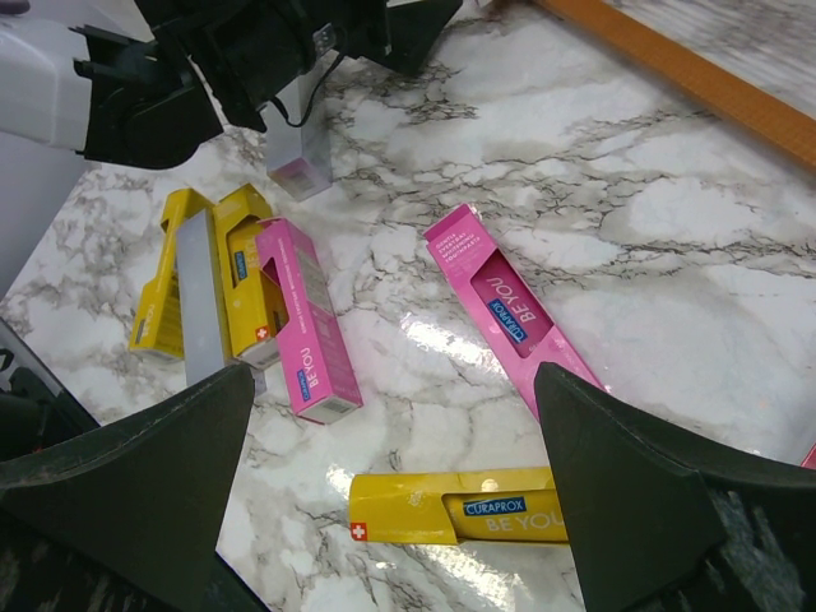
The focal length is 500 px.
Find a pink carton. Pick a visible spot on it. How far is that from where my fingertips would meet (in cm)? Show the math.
Where the fingertips would meet: at (390, 375), depth ~ 14.9 cm
Pink carton: at (514, 321), depth ~ 28.3 cm
Ahead = object depth - fingertip depth = 28.3 - 14.9 = 13.4 cm
Right of the fingertips ~ 6.4 cm
Down from the fingertips ~ -1.2 cm
Total distance = sqrt(ahead**2 + right**2 + down**2) = sqrt(13.4**2 + 6.4**2 + (-1.2)**2) = 14.9 cm
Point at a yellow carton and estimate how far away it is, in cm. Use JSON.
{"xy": [256, 309], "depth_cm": 37.1}
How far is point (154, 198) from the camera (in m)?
0.563
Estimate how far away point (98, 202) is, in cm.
62.3
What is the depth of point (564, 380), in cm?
12.4
